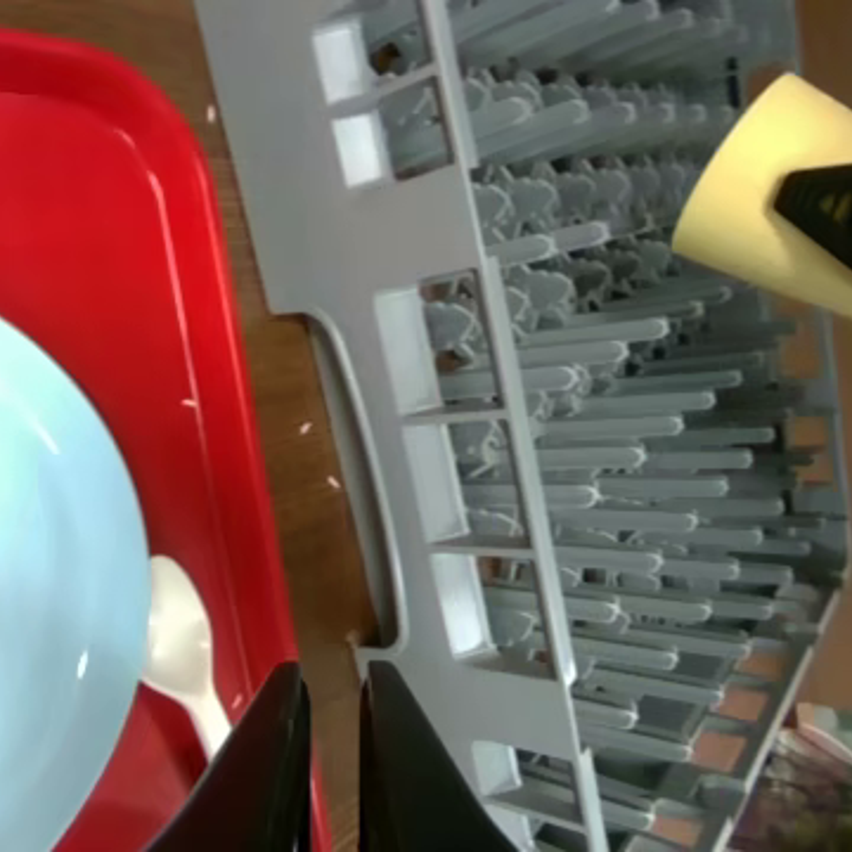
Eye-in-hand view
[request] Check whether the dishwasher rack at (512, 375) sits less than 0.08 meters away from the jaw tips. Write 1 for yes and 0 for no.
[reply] 0
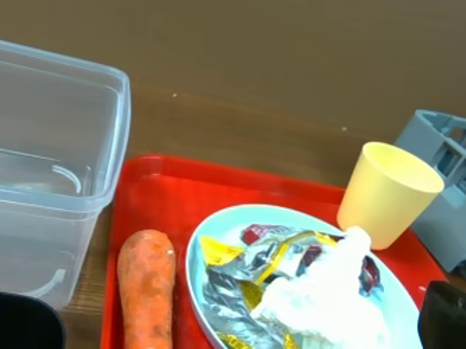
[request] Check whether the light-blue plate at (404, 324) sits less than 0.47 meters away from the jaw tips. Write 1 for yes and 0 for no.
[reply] 1
